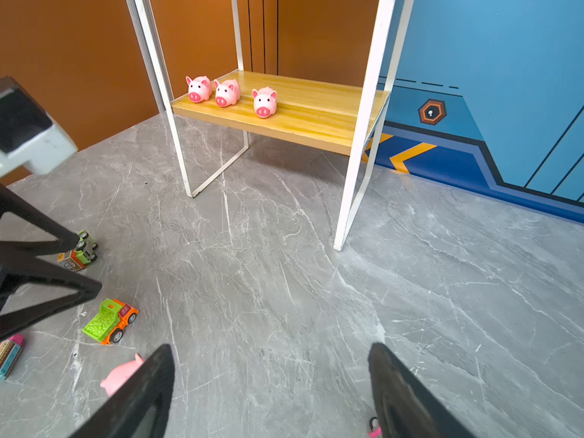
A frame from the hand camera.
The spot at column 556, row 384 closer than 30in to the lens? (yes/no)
Yes.
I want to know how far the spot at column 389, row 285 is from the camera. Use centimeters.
Approx. 36.1cm.
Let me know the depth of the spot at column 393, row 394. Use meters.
Approx. 0.080m.
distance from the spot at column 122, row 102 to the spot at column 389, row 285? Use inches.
Approx. 31.5in.
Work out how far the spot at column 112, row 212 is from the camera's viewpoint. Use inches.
Approx. 17.0in.
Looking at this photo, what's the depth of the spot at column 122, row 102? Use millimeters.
Approx. 679mm.
